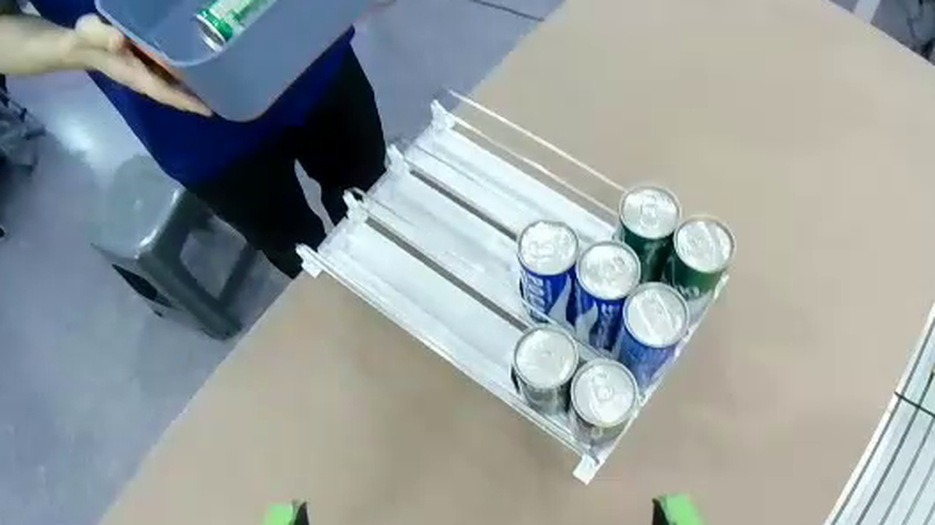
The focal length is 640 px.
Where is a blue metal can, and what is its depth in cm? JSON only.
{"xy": [655, 314], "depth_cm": 48.3}
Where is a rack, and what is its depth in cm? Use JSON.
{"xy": [423, 245], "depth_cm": 67.9}
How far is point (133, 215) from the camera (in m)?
1.329
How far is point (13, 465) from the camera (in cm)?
155.9
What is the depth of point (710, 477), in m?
0.569
